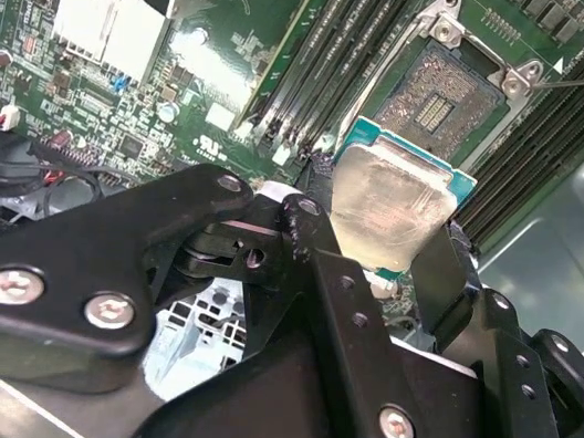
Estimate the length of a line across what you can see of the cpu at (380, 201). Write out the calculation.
Real size ≈ 4.0 cm
Endpoints: (332, 174), (434, 231)
Size in pixels = √((434 - 332)² + (231 - 174)²) = 117 px
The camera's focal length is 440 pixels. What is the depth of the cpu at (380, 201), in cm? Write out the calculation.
Distance from the camera = focal length × real size / size in pixels = 440 × 4.0 / 117 = 15.0 cm
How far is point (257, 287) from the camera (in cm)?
11.0
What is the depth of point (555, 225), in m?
0.251
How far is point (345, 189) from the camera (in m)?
0.143
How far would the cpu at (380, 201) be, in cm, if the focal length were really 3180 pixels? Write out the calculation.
Distance from the camera = focal length × real size / size in pixels = 3180 × 4.0 / 117 = 108.7 cm
